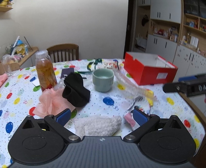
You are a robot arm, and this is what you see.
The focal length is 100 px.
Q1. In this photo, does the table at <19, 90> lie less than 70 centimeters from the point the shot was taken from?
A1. Yes.

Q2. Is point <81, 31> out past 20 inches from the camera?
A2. Yes.

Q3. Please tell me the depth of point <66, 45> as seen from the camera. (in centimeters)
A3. 111.5 centimeters.

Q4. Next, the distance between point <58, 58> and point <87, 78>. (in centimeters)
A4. 96.5 centimeters.

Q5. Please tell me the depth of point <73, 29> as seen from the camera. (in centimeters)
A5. 106.9 centimeters.

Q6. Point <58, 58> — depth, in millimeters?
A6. 1205 millimeters.

